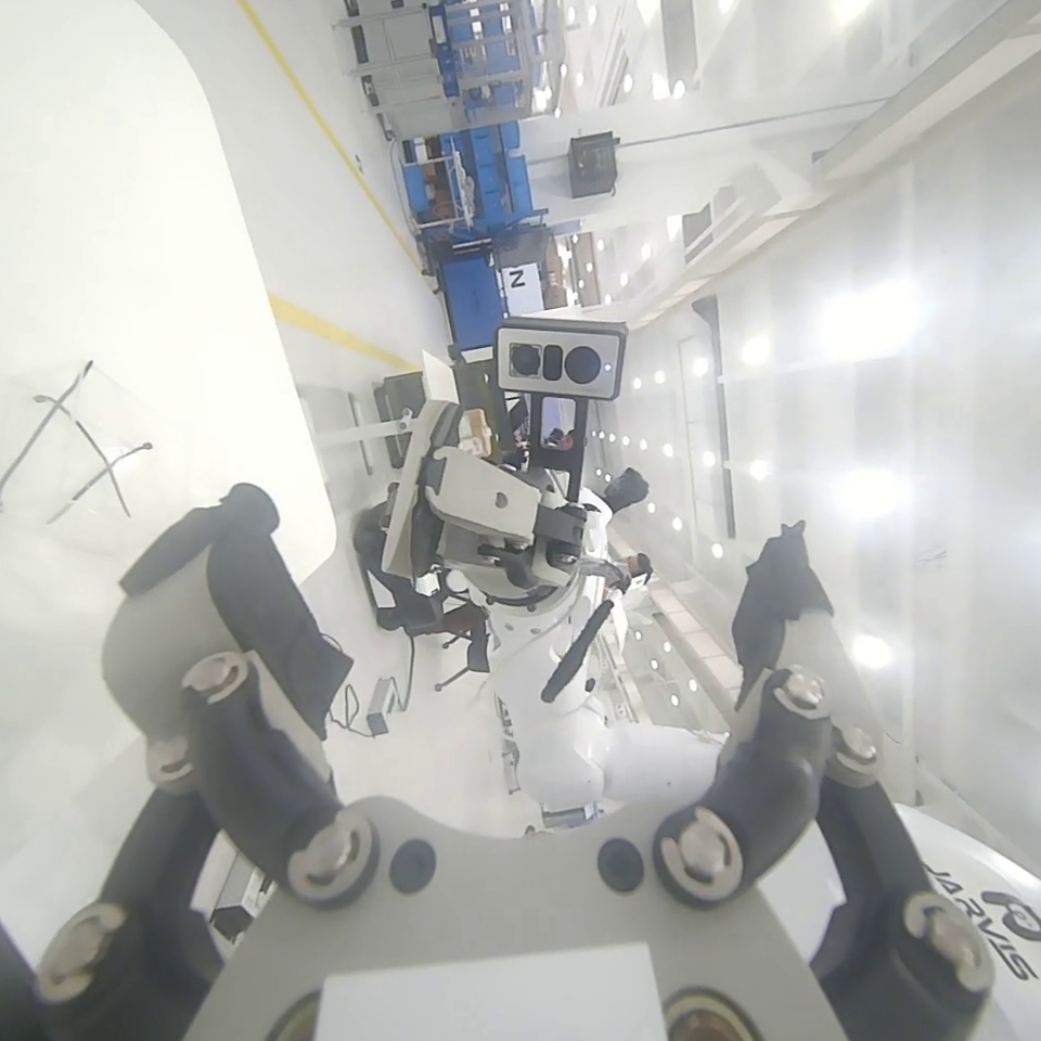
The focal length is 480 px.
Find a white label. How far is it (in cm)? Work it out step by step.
Location: (573, 1024)
Opposite edges: (319, 1020), (662, 1020)
Apparent size = 662 - 319 = 343 px
Physical size ≈ 3.2 cm
Distance = focal length × physical size / apparent size = 480 × 3.2 / 343 = 4.5 cm
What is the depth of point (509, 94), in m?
5.265
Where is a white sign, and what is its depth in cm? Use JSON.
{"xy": [519, 280], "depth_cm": 649.0}
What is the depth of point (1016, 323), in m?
3.323
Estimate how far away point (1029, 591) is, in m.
3.367
